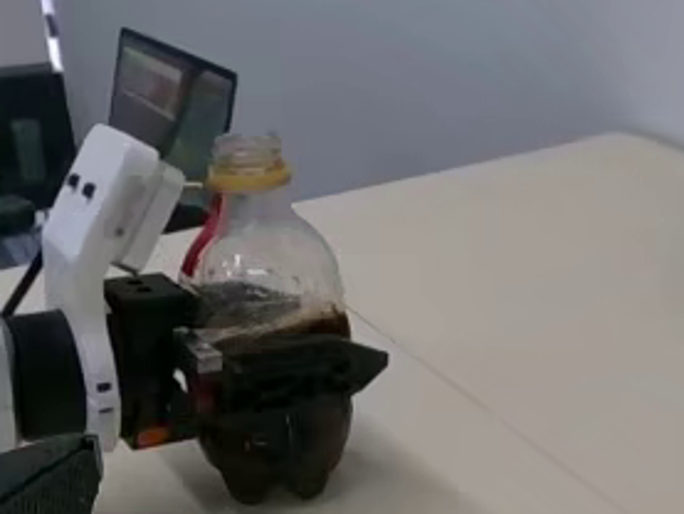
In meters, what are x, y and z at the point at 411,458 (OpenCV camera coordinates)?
(0.030, 0.089, 0.425)

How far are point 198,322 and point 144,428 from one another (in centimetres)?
4.4

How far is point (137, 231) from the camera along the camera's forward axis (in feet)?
1.098

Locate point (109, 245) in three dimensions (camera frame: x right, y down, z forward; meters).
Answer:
(-0.079, -0.003, 0.330)

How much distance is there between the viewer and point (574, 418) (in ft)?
1.486

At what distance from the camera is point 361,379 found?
15.06 inches

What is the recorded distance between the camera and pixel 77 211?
0.332 meters

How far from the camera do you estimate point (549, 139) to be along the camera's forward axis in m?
0.932

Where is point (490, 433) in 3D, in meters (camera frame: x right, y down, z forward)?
(0.068, 0.082, 0.443)

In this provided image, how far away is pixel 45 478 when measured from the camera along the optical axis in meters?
0.082

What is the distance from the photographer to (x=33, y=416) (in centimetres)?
32.7

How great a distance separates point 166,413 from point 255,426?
1.33 inches

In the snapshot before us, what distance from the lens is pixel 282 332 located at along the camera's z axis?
367mm

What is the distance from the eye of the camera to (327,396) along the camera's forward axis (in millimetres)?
375
